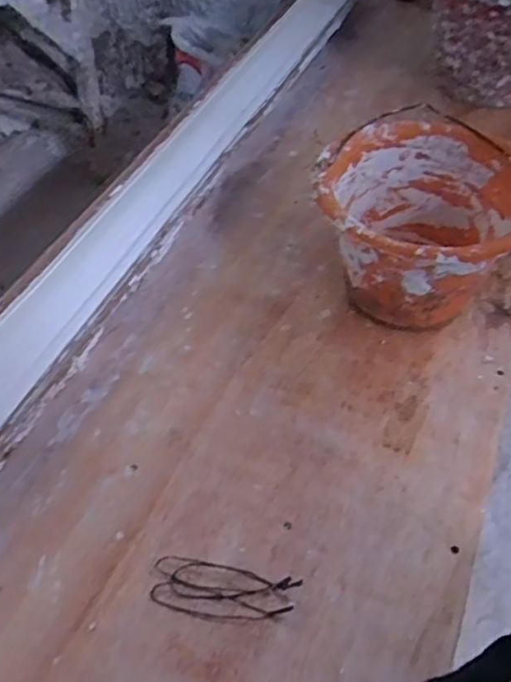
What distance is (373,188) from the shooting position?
0.828 metres

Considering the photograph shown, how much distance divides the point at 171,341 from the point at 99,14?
2.051 meters

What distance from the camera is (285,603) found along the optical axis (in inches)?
22.52

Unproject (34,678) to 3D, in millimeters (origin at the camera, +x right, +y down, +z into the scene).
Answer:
(-178, 272, 533)

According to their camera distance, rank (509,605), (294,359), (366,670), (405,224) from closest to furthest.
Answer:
1. (366,670)
2. (294,359)
3. (405,224)
4. (509,605)

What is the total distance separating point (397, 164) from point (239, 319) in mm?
279

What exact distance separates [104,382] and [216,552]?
0.242 metres

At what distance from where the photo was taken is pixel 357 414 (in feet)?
2.313

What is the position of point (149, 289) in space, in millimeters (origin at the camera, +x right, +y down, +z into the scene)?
(-138, -67, 858)

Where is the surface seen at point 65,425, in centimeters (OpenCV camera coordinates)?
(-20.2, 9.0, 70.3)

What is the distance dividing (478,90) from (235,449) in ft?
2.633

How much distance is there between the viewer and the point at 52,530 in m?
0.618

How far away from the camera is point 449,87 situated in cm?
115.5

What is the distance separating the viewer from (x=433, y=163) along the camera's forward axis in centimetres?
82.4

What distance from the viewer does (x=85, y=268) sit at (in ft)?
2.432

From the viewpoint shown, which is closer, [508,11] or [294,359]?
[294,359]

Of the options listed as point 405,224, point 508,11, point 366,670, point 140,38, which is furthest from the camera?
point 140,38

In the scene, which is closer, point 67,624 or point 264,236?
point 67,624

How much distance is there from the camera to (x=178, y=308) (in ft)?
2.655

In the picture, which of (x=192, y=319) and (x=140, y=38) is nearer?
(x=192, y=319)

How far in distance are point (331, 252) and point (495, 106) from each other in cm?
49.4

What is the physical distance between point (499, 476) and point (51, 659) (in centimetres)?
123.2

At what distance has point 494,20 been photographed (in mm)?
995
